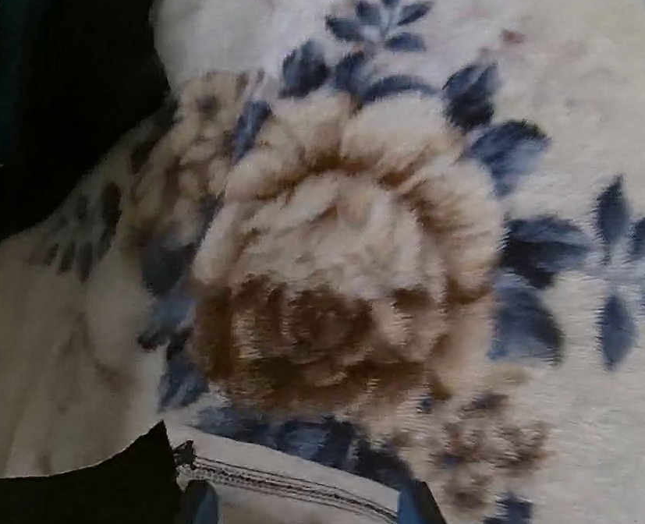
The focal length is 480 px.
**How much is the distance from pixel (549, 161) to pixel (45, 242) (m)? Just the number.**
0.189

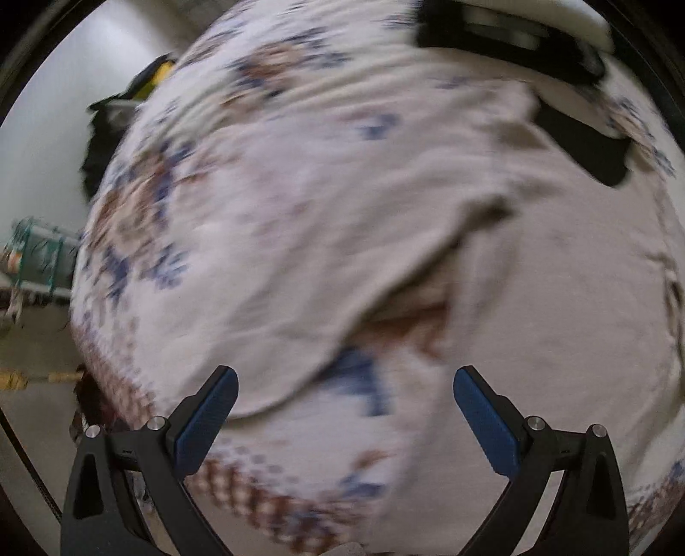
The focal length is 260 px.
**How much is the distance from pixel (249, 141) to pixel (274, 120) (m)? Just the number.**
0.034

